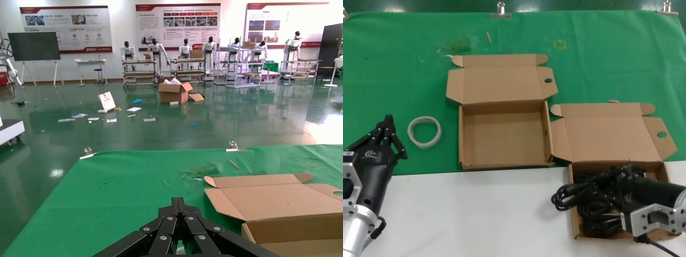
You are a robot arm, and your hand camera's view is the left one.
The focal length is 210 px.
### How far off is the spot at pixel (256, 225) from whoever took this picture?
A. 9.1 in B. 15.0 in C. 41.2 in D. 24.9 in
B

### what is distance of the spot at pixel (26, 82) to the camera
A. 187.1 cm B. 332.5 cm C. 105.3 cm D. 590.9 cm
D

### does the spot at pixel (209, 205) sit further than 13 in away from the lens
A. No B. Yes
B

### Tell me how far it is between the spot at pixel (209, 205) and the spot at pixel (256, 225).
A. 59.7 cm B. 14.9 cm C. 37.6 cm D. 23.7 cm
B

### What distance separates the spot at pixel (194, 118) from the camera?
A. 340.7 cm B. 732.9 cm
A

